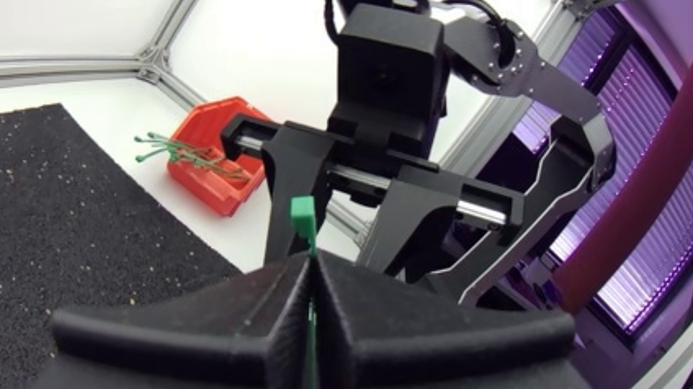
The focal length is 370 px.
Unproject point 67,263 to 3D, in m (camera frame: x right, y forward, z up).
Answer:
(-0.272, 0.288, -0.077)

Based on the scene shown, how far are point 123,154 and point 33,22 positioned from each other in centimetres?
28.9

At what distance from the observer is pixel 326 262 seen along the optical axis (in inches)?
3.66

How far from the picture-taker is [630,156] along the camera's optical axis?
226.3 cm

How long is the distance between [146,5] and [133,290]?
0.637m

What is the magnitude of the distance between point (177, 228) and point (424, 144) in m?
0.390

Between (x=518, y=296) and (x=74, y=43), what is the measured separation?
1.725 metres

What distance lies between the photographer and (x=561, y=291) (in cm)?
180.3

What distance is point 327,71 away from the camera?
77.0 centimetres

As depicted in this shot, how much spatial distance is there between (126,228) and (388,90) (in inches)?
14.67

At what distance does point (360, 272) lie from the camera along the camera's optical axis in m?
0.084

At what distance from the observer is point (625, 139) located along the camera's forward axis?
2.237 metres

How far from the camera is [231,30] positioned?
760 mm

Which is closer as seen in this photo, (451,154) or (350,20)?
(350,20)

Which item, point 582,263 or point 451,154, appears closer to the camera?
point 451,154

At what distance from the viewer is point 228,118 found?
2.263 feet

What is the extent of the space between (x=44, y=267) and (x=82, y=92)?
0.433 m

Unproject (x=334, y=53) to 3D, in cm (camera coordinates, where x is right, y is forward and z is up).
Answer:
(-2.3, 75.7, 30.3)

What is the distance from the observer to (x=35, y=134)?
363mm

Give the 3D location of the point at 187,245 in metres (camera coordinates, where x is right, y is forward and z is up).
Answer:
(-0.203, 0.445, -0.070)

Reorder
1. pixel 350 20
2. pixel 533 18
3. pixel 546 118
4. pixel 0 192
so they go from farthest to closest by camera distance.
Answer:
pixel 546 118
pixel 533 18
pixel 0 192
pixel 350 20

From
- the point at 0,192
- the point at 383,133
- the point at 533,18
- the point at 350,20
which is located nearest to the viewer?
the point at 350,20
